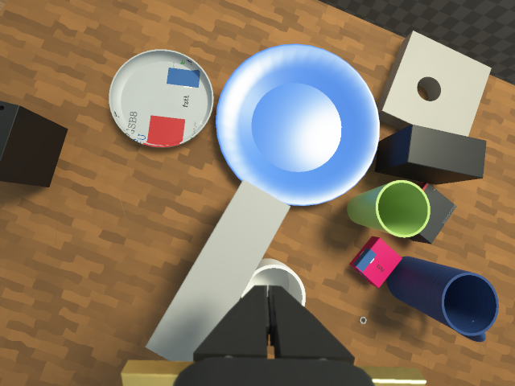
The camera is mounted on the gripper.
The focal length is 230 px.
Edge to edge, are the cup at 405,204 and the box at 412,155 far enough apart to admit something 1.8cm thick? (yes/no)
yes

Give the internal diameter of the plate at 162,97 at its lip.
about 14.6cm

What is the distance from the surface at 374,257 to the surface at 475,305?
about 12.2cm

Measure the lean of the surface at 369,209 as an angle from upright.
about 6°

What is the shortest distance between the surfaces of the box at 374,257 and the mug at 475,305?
about 0.6cm

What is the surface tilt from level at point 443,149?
about 0°

